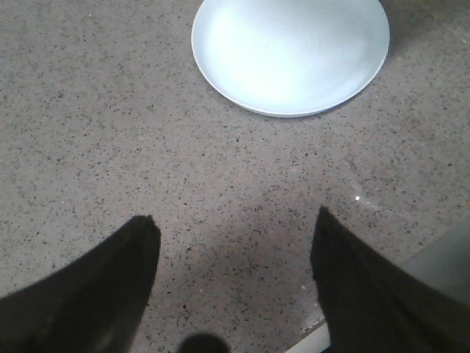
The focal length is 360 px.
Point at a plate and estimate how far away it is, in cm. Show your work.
Pixel: (290, 51)
Edge pixels: (194, 58), (385, 58)
Size in the image = 385 − 194 = 191 px
Actual size ≈ 17.3 cm
Distance = focal length × actual size ÷ size in the image = 360 × 17.3 ÷ 191 = 32.6 cm
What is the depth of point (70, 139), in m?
0.336
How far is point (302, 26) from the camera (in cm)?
36.3
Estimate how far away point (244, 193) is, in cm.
30.2
